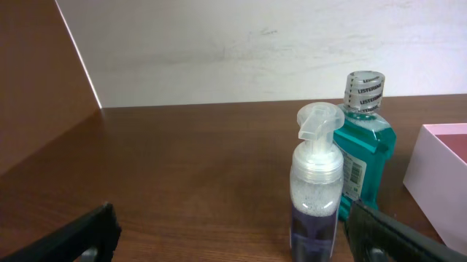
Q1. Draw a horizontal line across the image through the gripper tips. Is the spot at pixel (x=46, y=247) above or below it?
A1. In the image, the spot at pixel (x=46, y=247) is below the gripper tips.

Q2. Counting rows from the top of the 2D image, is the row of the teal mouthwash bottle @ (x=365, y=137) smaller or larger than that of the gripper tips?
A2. The row number is smaller for the teal mouthwash bottle @ (x=365, y=137).

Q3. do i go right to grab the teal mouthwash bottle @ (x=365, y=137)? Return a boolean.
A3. True

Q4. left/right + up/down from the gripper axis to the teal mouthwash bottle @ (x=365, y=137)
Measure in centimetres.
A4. It's 12.6 centimetres right and 3.2 centimetres down in the gripper's frame.

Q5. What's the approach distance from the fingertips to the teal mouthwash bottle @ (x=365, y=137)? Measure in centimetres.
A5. 13.0 centimetres more.

